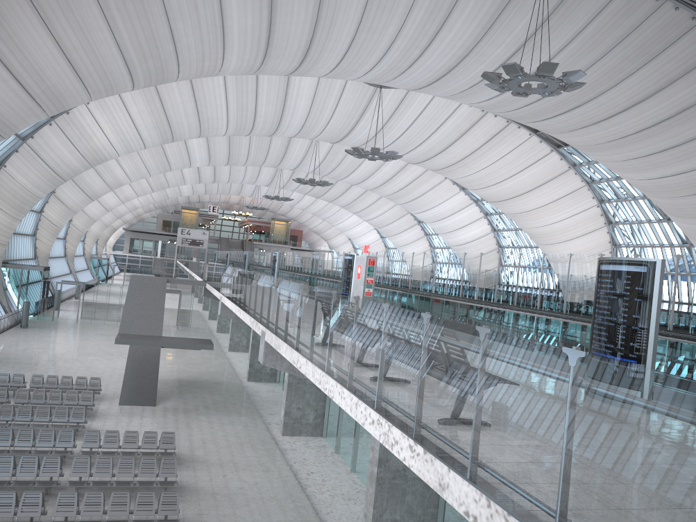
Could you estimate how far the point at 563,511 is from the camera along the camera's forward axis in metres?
3.24

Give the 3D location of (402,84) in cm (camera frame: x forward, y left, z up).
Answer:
(3485, -306, 997)

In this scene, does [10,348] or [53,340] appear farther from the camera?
[53,340]

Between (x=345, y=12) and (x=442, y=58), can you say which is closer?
(x=345, y=12)

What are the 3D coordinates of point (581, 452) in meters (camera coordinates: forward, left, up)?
(3.15, -1.20, -0.98)

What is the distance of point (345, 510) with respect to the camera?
16.5 m

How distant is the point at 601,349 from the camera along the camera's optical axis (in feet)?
26.4

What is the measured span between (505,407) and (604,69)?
1201 inches

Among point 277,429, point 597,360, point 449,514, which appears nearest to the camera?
point 597,360

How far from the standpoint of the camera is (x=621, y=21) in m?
27.5

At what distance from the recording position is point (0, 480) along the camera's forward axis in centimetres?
1583

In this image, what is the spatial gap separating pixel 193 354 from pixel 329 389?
107 feet

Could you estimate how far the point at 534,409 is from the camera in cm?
357

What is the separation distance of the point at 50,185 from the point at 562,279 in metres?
40.1

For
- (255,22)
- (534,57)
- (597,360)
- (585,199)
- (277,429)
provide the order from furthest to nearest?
(585,199)
(534,57)
(255,22)
(277,429)
(597,360)

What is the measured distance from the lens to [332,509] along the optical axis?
16467mm

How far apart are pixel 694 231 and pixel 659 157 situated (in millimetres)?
7807

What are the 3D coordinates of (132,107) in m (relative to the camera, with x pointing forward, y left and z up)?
(40.67, 14.27, 10.14)

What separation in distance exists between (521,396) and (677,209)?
1622 inches

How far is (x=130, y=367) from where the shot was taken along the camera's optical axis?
27259mm

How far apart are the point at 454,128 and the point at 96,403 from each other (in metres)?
32.9

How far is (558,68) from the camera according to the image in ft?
99.9

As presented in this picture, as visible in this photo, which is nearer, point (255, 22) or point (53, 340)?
point (255, 22)
